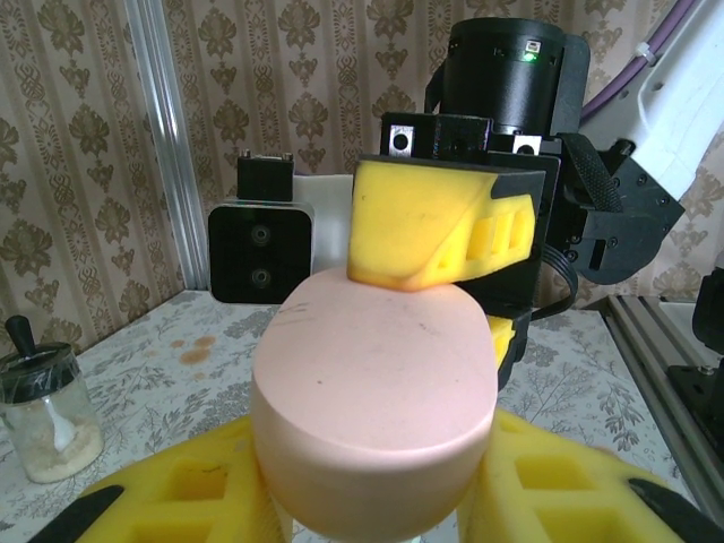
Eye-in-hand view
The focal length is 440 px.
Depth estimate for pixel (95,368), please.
0.575 metres

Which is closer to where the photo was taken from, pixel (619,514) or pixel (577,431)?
pixel (619,514)

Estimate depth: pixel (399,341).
0.073 metres

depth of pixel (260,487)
0.066 metres

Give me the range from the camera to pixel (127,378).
0.546 metres

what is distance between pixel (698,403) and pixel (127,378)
0.632 metres

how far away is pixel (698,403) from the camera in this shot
0.421 metres

